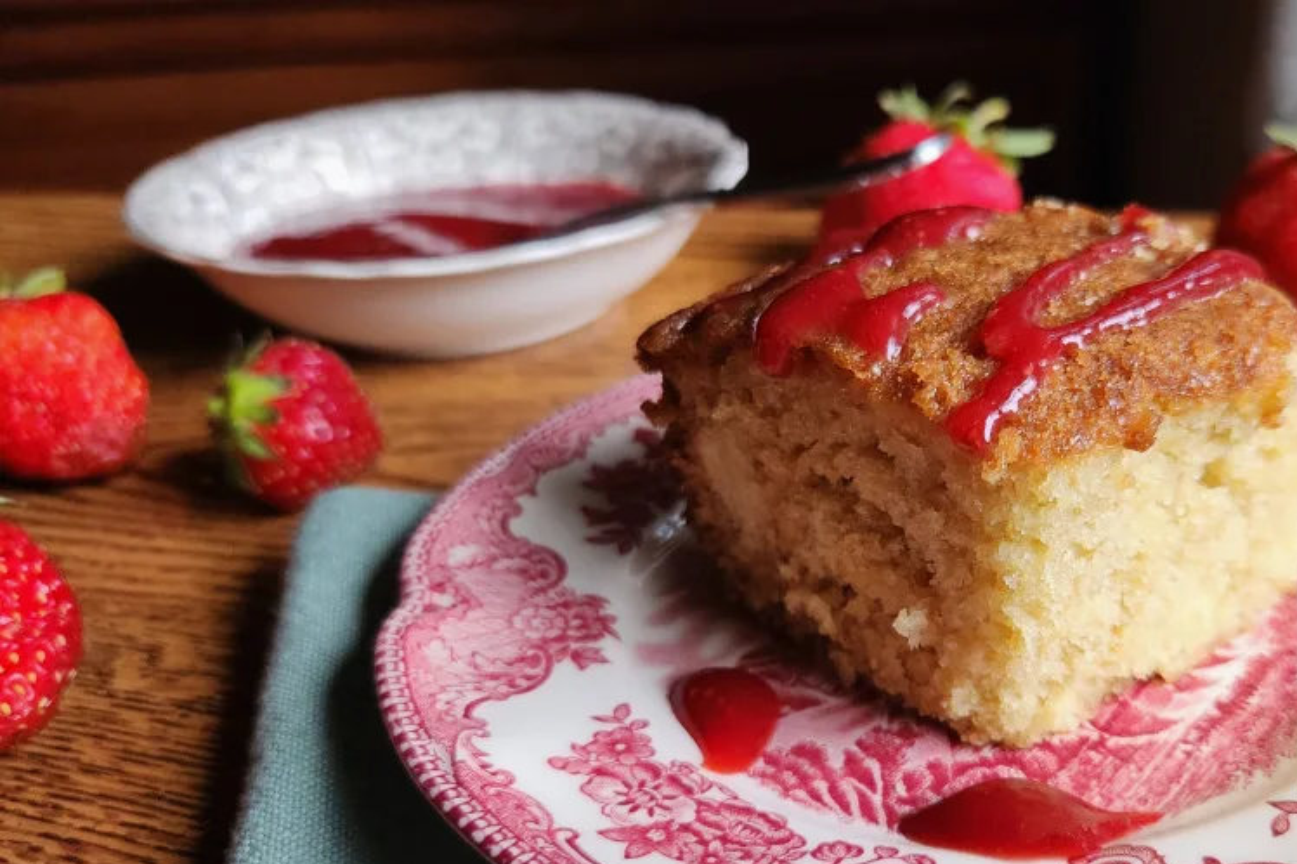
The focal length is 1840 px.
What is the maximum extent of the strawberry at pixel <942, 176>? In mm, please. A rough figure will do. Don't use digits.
fifty millimetres
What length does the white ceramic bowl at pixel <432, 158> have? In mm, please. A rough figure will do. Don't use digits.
one hundred nineteen millimetres
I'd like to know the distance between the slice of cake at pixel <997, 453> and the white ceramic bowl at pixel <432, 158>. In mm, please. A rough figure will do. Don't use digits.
one hundred ninety-nine millimetres
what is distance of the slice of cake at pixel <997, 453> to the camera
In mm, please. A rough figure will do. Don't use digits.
two hundred thirty-one millimetres
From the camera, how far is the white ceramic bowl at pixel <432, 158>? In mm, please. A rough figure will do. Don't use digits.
three hundred eighty-four millimetres
